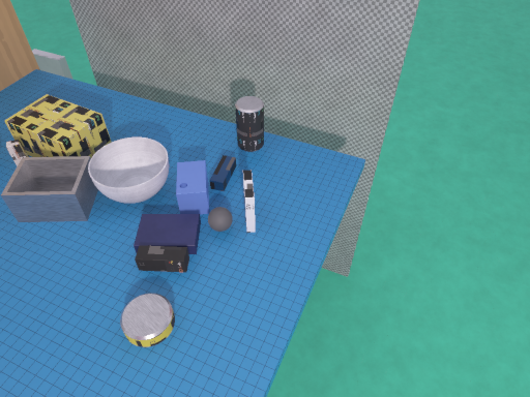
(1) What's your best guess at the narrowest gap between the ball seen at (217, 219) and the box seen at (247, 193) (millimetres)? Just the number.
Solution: 27
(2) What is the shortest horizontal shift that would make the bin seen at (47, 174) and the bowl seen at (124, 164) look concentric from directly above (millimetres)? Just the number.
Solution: 163
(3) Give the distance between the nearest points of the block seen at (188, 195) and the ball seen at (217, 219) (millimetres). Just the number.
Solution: 22
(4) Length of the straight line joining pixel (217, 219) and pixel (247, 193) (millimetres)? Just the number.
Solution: 86
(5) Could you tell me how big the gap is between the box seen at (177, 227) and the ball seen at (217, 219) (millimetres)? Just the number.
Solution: 18
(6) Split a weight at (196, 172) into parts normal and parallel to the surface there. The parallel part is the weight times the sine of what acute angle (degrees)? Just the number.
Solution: 0
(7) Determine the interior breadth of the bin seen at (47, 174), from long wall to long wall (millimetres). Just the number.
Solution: 96
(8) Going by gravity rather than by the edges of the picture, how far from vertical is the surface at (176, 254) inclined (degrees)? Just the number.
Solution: 90
